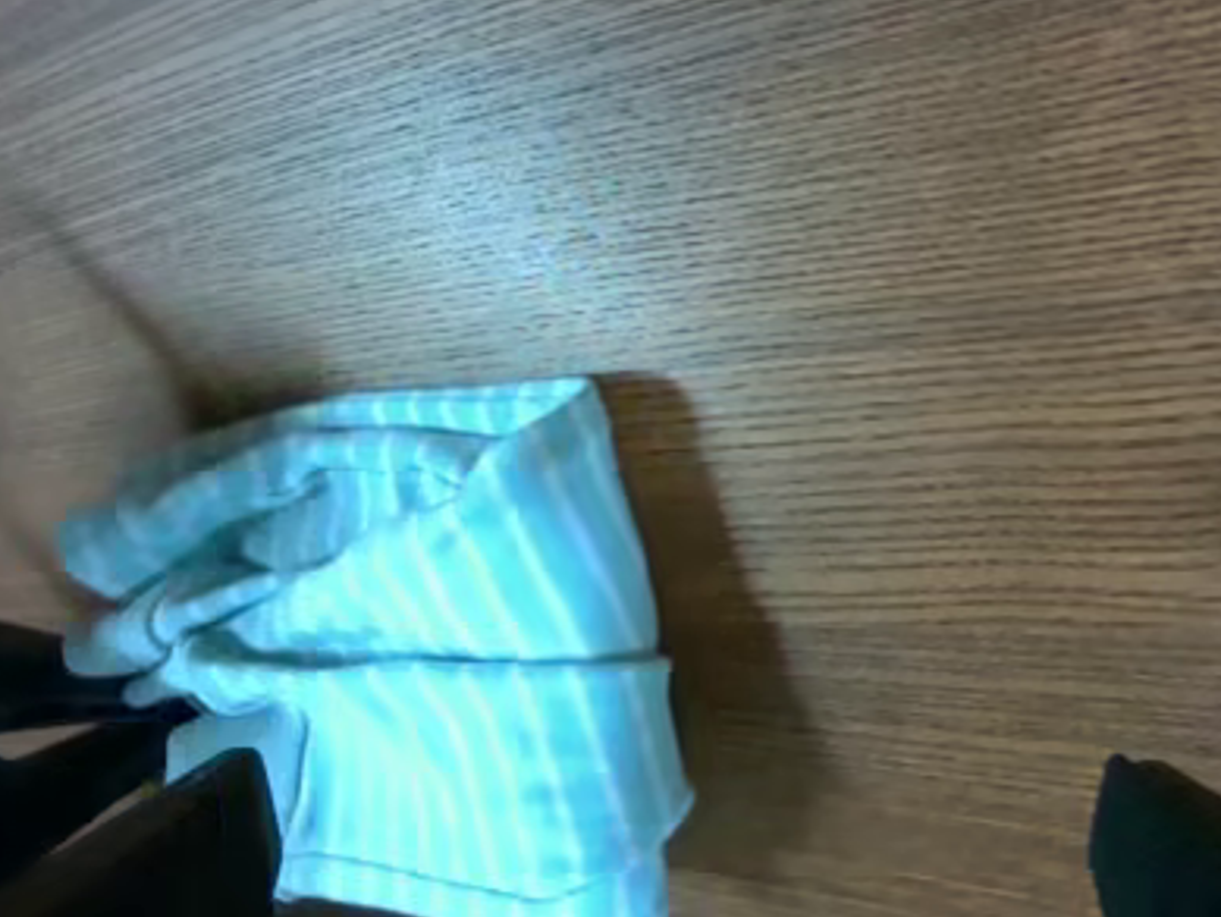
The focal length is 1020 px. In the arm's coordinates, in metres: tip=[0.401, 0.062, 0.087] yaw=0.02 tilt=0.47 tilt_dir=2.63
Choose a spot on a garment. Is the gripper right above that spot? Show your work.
Garment: at (365, 557)
Spot straight below the gripper: (933, 529)
Gap right in the picture ≈ -0.106 m
Gap up in the picture ≈ -0.012 m
Picture right, in the arm's axes = (cos(yaw), sin(yaw)) = (cos(0.02), sin(0.02)) = (1.000, 0.020)
Picture up, in the arm's axes = (-sin(yaw), cos(yaw)) = (-0.020, 1.000)
Move = gap right * picture right + gap up * picture up = -0.106 * (1.000, 0.020) + (-0.012) * (-0.020, 1.000) = (-0.106, -0.014) m
Target = tip + move = (0.401, 0.062) + (-0.106, -0.014) = (0.295, 0.048) m
Length of the move = sqrt((-0.106)^2 + (-0.014)^2) = 0.107 m
Lined up (within 0.02 m)? 0.107 >= 0.02, so no
